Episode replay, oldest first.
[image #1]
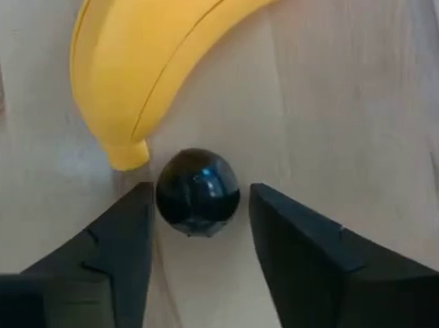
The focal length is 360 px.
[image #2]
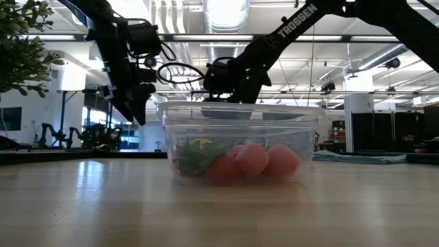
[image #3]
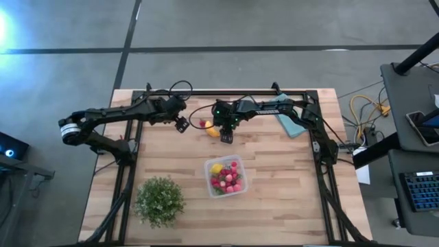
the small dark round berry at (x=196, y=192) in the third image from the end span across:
23 mm.
